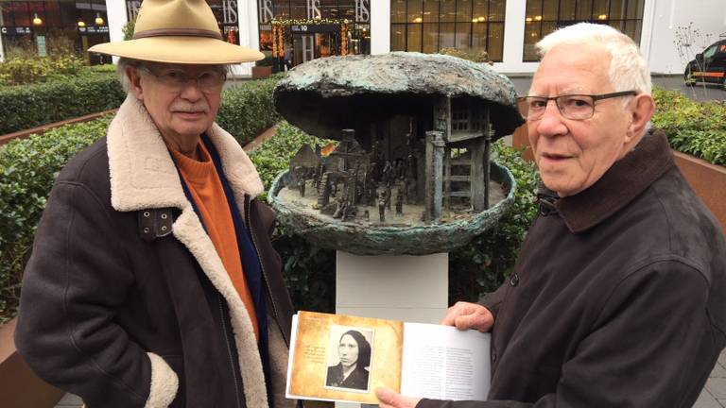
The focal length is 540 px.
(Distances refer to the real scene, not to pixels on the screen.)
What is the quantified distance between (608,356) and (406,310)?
2.14 metres

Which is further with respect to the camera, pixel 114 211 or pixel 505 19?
pixel 505 19

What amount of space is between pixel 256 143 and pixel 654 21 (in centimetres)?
2260

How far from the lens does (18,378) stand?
3086mm

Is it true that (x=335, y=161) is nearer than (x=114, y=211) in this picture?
No

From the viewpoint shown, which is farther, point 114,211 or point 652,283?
point 114,211

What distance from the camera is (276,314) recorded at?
2.09 meters

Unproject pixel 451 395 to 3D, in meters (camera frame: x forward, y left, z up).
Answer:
(1.64, -0.27, -0.59)

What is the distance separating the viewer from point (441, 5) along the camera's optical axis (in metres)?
27.8

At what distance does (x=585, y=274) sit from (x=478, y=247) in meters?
2.67

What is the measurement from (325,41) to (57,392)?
88.7ft

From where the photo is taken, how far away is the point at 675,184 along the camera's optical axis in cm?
133

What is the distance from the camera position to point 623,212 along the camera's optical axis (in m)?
1.31

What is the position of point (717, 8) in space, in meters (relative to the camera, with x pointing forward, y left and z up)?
(23.77, -15.69, 8.65)

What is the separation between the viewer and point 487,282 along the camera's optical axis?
4016 millimetres

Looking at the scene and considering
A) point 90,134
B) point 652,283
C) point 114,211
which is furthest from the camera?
point 90,134

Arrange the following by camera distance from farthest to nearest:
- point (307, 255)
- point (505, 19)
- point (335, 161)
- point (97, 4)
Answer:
point (97, 4)
point (505, 19)
point (307, 255)
point (335, 161)

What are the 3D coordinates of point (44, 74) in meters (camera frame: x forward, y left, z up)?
(13.48, 7.99, 3.27)

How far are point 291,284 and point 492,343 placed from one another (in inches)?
92.7

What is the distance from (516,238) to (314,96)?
178 cm

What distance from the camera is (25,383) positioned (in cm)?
315

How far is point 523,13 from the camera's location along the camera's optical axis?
84.0ft

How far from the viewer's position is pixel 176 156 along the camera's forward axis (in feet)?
6.00
